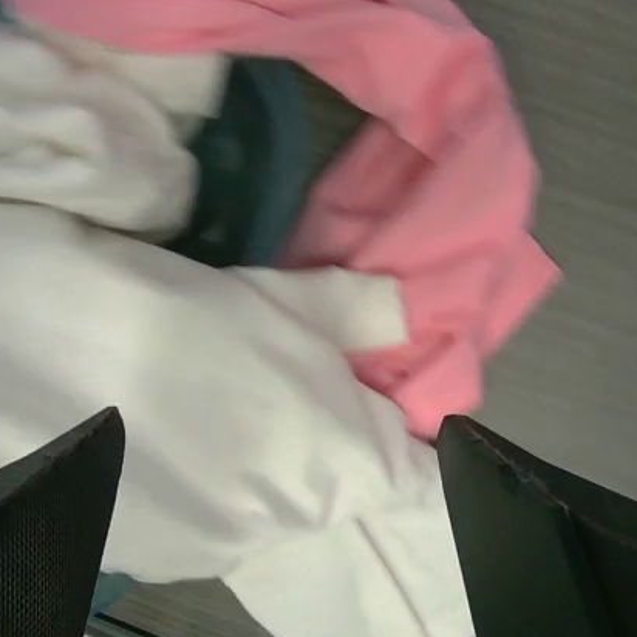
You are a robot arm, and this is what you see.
1. On the screen, to get to the rumpled light pink t-shirt at (422, 237), which vertical direction does the white t-shirt at (37, 362) need to take?
Up.
2. Answer right or left: where is the greyish-teal t-shirt at (254, 160) relative to the white t-shirt at (37, 362) in the photo?
Right.
3. Please indicate whether the rumpled light pink t-shirt at (422, 237) is to the left or right of the robot's gripper in the image.
Right.
4. On the screen, to get to the white t-shirt at (37, 362), which vertical direction does the greyish-teal t-shirt at (254, 160) need to take?
Down.
